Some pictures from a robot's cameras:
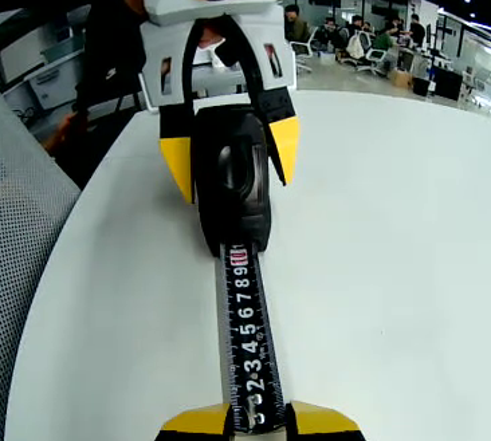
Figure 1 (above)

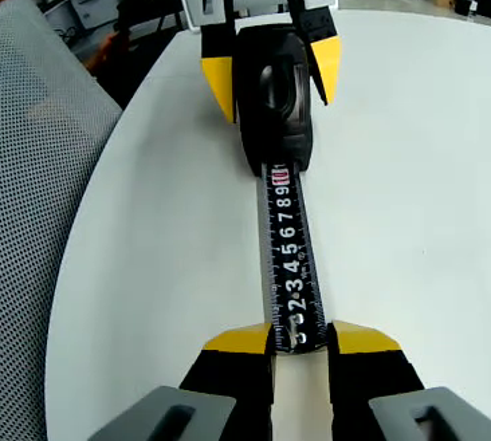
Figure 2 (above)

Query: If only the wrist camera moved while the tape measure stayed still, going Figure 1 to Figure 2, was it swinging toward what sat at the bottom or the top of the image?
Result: The bottom
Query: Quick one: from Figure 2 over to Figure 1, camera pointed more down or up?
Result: Up
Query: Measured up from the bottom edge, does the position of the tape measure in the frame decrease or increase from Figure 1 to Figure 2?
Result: Increase
